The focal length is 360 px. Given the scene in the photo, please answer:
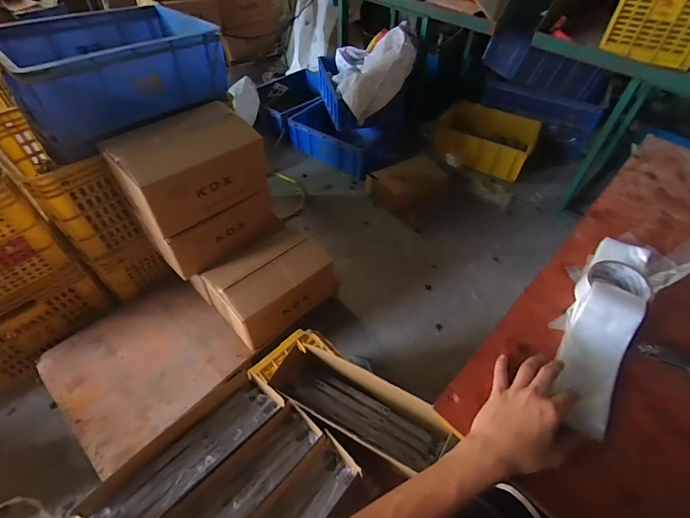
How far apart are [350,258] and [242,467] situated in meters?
0.964

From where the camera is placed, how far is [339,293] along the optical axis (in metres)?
1.429

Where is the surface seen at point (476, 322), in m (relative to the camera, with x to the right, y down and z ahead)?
(0.472, 0.226, 1.299)

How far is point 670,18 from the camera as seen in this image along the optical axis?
1.090 m

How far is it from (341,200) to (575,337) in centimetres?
136.5

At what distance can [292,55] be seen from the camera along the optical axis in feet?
7.518

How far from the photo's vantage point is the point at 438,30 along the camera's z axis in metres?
1.813

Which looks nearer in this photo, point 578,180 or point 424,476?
point 424,476

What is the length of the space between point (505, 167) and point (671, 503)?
5.387 feet

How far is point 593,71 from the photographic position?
170.0cm

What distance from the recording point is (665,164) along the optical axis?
799mm

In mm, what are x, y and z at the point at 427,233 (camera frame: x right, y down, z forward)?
(375, -116, 1652)

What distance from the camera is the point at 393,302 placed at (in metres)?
1.351

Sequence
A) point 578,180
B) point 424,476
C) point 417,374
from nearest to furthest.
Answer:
point 424,476 < point 417,374 < point 578,180

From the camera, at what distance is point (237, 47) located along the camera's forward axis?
214.5 centimetres

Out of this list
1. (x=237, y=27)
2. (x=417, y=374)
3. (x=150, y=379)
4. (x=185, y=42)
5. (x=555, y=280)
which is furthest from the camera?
(x=237, y=27)

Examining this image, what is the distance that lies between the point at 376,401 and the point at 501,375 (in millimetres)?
327

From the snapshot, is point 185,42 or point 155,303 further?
point 155,303

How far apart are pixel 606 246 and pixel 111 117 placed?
1086 mm

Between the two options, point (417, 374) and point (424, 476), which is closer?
point (424, 476)

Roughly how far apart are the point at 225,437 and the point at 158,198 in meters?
0.527

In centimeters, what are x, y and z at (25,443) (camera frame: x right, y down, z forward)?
(-90.0, 52.0, 102.3)

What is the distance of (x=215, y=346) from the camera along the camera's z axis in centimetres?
110.8
